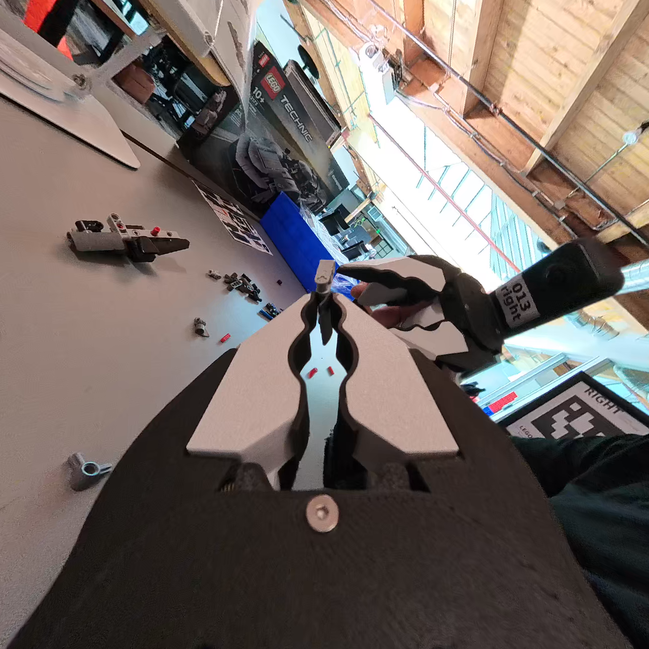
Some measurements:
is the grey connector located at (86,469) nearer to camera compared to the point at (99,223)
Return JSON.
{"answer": true}

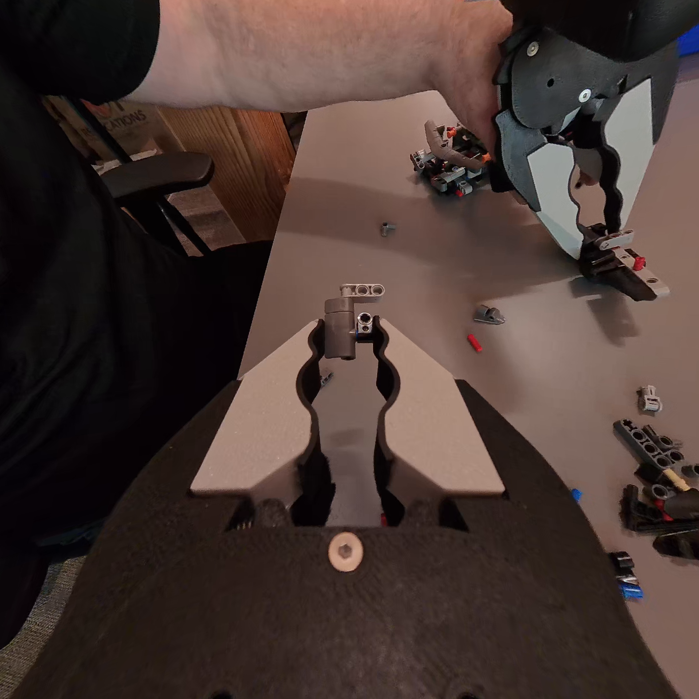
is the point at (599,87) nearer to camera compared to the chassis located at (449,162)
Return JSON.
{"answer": true}

